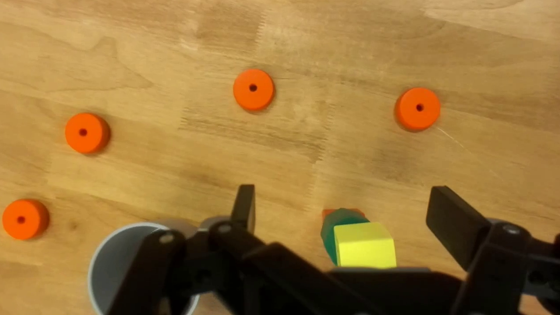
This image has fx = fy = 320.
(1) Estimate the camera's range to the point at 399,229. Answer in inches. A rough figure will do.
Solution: 12
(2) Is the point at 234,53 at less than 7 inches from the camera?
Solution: No.
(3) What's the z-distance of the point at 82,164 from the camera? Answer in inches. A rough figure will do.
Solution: 12
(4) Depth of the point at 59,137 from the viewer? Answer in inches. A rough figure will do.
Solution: 12
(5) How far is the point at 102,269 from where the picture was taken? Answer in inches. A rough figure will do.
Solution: 10
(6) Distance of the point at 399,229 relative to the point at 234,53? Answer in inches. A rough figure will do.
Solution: 9
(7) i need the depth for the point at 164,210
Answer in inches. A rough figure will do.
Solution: 12
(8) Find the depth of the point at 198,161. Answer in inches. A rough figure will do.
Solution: 12
